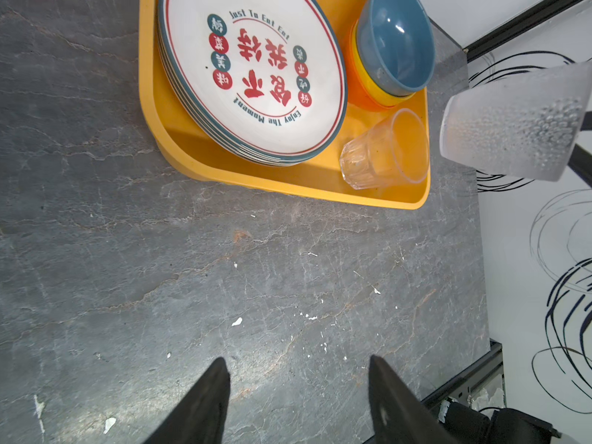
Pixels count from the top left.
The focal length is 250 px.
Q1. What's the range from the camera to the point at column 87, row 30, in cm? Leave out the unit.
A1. 21

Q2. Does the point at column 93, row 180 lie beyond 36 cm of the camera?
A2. Nope.

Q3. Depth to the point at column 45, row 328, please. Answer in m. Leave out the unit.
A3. 0.18

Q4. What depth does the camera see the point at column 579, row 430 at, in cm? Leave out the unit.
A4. 51

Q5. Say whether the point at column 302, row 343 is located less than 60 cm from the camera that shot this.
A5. Yep.

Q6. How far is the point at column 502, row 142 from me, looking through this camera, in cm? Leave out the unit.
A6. 18

